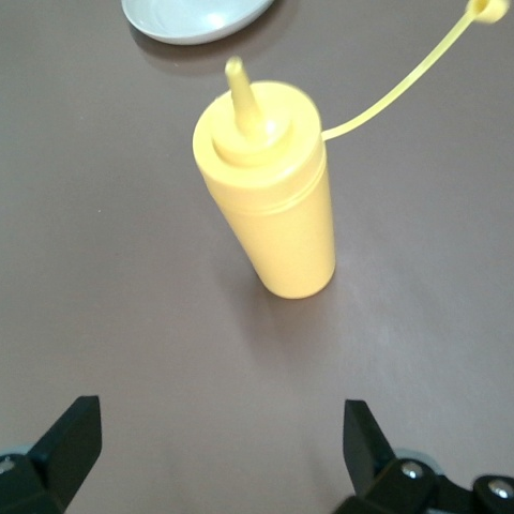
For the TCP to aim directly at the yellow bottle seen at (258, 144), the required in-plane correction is 13 millimetres to the right and 107 millimetres up.
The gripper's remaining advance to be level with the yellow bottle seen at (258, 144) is 27 millimetres.
